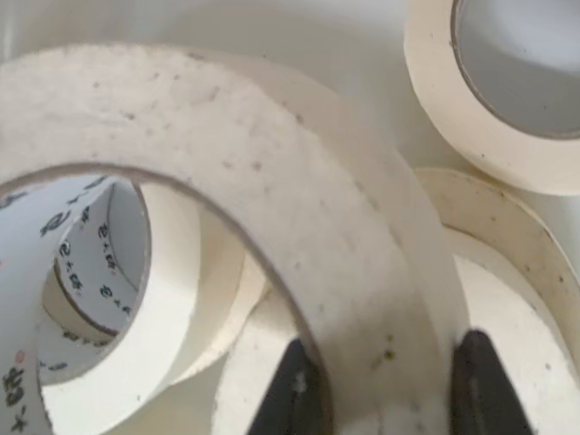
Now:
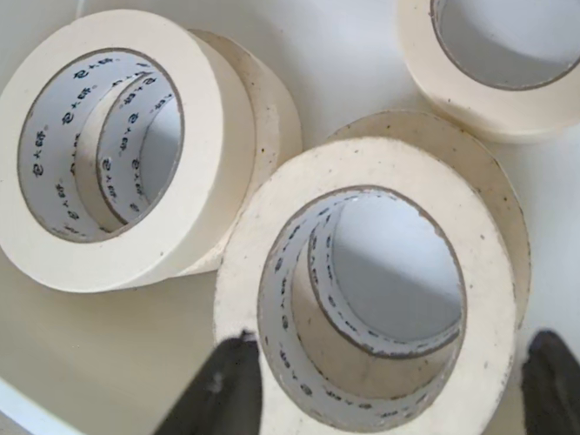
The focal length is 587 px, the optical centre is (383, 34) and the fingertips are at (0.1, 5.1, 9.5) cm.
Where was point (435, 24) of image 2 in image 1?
[457, 55]
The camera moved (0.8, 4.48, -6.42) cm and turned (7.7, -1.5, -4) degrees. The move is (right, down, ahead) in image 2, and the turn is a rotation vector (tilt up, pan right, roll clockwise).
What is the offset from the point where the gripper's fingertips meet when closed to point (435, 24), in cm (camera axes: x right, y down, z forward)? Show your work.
In image 1: (457, 55)
Lens distortion: small
Corrected for the turn = (457, 55) rotated by (-7.7, 1.5, 4) degrees = (469, 141)
Shift in y = 141 - 24 = 117 px
Pixels from centre = 141 - 34 = 107 px
Depth = (focal length * move down - pixels from centre * move ahead) / shift = (587 * 4.48 - 107 * (-6.42)) / 117 = (2629.76 - (-686.94)) / 117 = 3316.7 / 117 = 28.3 cm
Right of the camera = (x - centre x) * depth / focal length = (435 - 383) * 28.3 / 587 = 2.5 cm
Down from the camera = (y - centre y) * depth / focal length = (24 - 34) * 28.3 / 587 = -0.5 cm
Offset = (right, down, depth) - fingertips = (2.5, -0.5, 28.3) - (0.1, 5.1, 9.5) = (2.4, -5.6, 18.8) cm
Would closing now pinch that exact spot? no
